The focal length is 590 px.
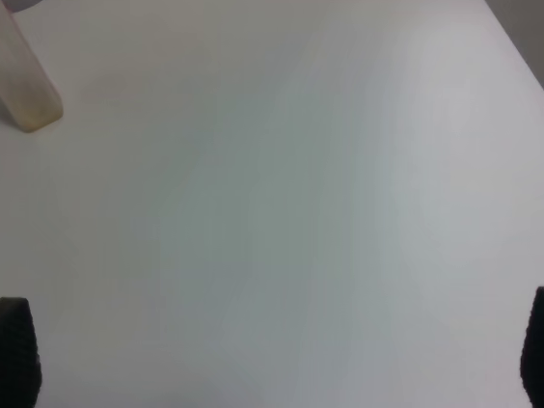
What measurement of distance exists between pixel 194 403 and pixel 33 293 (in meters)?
0.148

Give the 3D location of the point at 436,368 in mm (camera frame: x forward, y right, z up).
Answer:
(361, 100, -100)

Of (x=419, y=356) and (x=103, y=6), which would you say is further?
(x=103, y=6)

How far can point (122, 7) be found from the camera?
64.0 centimetres

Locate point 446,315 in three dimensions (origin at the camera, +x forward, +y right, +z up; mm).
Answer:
(382, 112, -72)

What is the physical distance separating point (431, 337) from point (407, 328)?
0.050 ft

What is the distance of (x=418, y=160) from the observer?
0.466 metres

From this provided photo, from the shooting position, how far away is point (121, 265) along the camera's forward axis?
42.8 centimetres

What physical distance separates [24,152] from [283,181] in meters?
0.230

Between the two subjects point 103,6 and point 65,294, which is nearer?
point 65,294

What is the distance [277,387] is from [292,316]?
0.158 ft

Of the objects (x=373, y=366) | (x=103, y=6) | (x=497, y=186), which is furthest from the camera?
(x=103, y=6)

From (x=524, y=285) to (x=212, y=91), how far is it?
1.016 feet

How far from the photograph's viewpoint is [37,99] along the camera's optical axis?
20.20 inches

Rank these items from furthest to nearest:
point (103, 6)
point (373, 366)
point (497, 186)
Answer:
1. point (103, 6)
2. point (497, 186)
3. point (373, 366)

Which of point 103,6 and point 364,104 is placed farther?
point 103,6

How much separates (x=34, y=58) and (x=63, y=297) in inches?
8.52

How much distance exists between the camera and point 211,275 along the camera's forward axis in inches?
16.39

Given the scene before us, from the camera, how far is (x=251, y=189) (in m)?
0.463

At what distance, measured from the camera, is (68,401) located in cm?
36.8

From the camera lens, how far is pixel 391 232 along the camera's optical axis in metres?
0.426

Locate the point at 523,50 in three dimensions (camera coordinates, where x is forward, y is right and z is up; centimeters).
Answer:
(63.0, 26.6, 16.3)

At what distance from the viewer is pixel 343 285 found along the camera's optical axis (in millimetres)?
402
